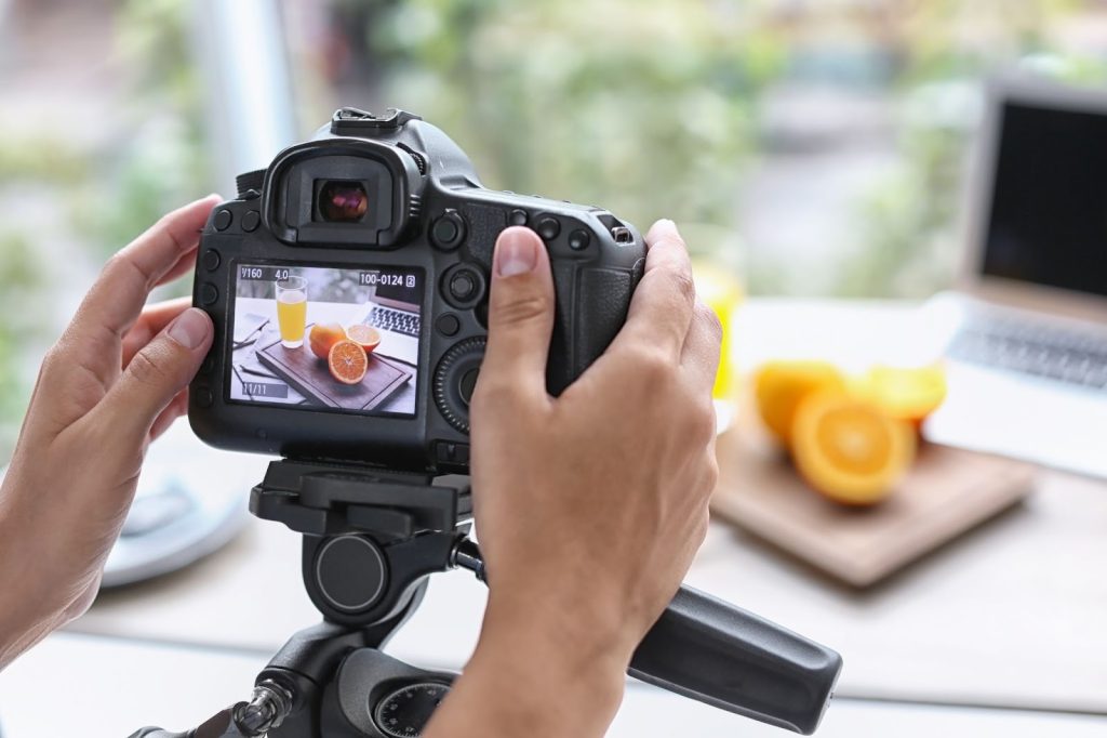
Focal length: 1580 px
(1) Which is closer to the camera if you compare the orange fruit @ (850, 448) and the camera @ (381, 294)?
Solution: camera
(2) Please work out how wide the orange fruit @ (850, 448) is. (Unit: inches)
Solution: 2.5
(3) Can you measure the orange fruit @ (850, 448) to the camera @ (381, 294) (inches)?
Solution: 13.0
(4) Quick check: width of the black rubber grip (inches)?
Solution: 1.4
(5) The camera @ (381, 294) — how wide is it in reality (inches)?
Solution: 6.5
